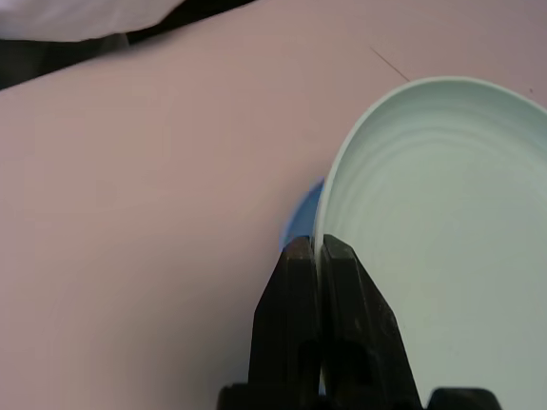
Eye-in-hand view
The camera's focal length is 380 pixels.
### the camera and point (x=181, y=126) more than 60 cm apart?
1. Yes 2. No
2

### Am I right that point (x=113, y=365) is closer to the camera than point (x=521, y=49), or not?
1. No 2. Yes
2

### please estimate depth for point (x=83, y=320)
1. 28.6 cm 2. 17.8 cm
2

### Please determine how far apart point (x=83, y=320) and point (x=181, y=126) are.
1. 22.9 cm 2. 13.7 cm 3. 4.9 cm 4. 8.2 cm
2

